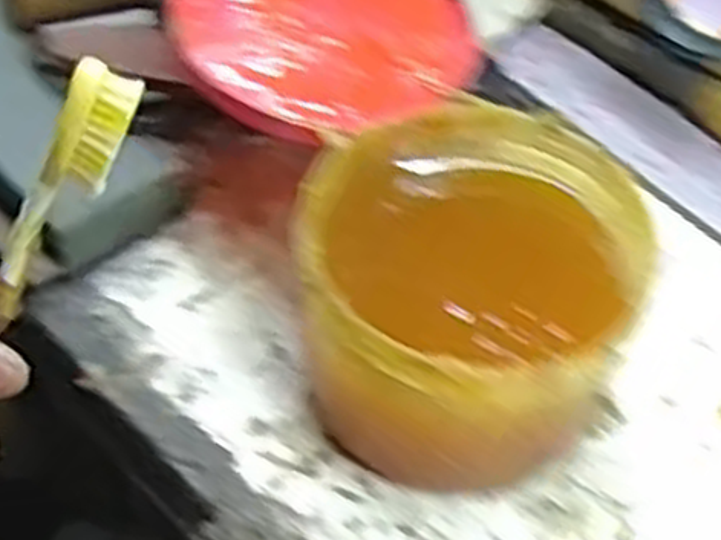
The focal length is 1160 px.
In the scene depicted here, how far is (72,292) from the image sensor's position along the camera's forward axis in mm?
468

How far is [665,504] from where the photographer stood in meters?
0.43

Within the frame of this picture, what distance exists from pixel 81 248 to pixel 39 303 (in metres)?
0.03

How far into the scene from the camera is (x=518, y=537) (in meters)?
0.41

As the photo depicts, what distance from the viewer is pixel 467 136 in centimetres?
43.3

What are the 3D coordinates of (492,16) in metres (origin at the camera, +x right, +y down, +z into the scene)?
(0.065, -0.126, 0.580)

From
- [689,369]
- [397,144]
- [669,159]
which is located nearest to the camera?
[397,144]

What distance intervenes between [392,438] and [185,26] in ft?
0.58

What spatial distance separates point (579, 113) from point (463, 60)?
0.343 ft

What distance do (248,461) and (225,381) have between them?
3.5cm

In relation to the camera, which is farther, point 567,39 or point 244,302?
point 567,39

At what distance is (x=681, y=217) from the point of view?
1.680 feet

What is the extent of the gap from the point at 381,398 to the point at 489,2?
0.872 feet

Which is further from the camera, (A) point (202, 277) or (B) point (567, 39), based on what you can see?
(B) point (567, 39)

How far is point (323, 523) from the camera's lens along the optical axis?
41.7 centimetres

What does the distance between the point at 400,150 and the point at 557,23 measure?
0.18 metres

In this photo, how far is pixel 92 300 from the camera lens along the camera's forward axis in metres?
0.47

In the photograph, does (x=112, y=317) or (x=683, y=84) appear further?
(x=683, y=84)

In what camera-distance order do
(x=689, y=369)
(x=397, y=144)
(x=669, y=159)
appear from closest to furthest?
(x=397, y=144), (x=689, y=369), (x=669, y=159)

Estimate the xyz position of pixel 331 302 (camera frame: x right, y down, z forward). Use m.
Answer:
(-0.010, 0.011, 0.385)

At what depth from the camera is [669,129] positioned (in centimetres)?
54.8

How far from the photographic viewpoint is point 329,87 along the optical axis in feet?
1.48

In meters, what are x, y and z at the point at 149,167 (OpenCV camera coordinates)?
(-0.088, -0.043, 0.482)
